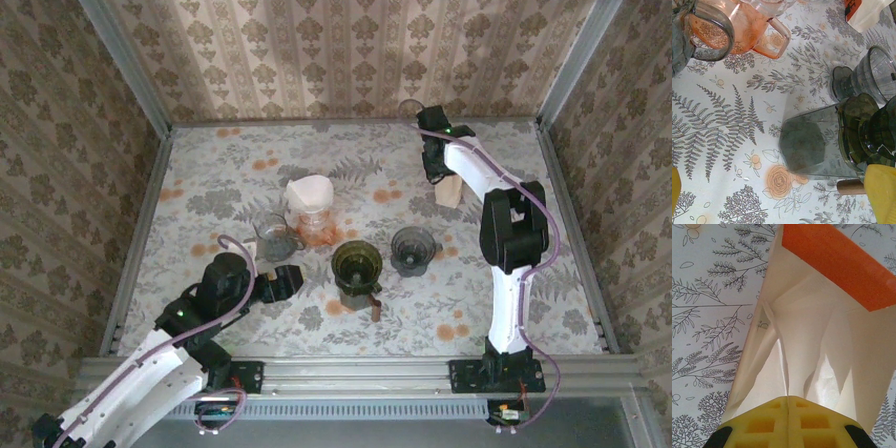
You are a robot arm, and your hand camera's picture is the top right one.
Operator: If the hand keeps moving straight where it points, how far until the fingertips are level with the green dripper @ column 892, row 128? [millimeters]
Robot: 65
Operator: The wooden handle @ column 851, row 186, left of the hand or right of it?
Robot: right
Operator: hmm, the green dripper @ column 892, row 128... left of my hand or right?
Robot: right
